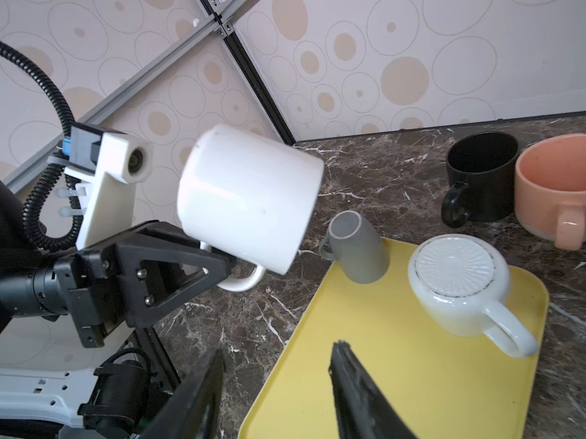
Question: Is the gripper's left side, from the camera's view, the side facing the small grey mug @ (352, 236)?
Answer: no

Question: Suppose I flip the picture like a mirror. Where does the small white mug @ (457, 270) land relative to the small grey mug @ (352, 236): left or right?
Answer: left

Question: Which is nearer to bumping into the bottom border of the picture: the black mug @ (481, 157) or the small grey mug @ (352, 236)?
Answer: the small grey mug

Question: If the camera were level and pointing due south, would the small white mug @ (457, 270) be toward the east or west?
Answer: west

